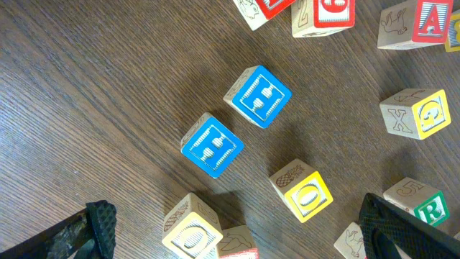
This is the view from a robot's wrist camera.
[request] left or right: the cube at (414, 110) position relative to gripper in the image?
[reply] right
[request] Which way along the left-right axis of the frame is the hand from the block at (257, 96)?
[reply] left
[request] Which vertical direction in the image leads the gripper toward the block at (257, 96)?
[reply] up
